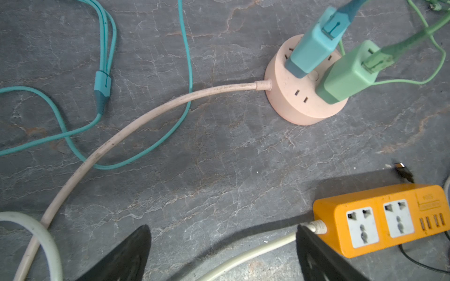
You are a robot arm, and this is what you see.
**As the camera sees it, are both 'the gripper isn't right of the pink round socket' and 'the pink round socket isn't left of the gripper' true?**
Yes.

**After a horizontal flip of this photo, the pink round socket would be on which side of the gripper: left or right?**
Left.

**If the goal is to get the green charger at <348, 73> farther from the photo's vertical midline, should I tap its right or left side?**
Left.

